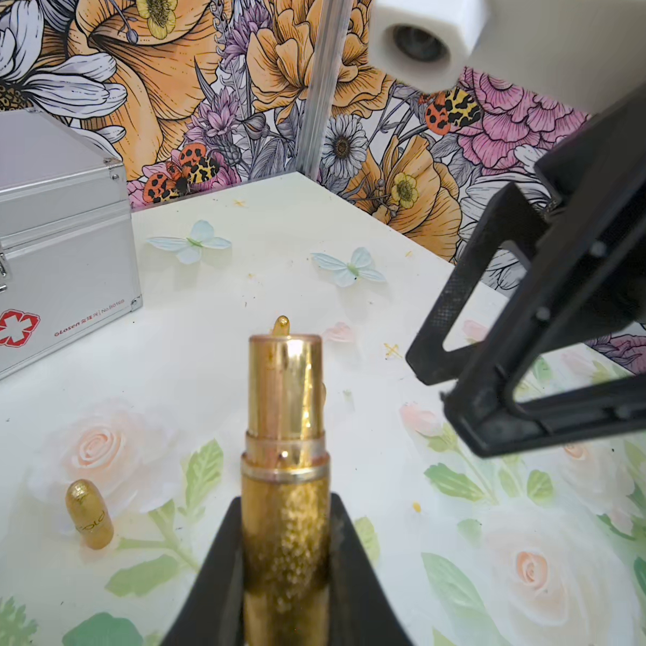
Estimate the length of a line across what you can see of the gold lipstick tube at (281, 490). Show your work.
True span ≈ 1.8 cm
Edges: (241, 490), (329, 490)
Span in pixels = 329 − 241 = 88 px
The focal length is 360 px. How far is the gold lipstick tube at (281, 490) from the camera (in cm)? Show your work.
Distance from the camera = focal length × true span / span in pixels = 360 × 1.8 / 88 = 7.4 cm
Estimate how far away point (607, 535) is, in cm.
32.6
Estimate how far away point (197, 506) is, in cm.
29.0
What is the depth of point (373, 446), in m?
0.352
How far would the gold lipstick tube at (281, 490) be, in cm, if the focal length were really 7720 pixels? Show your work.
Distance from the camera = focal length × true span / span in pixels = 7720 × 1.8 / 88 = 157.9 cm
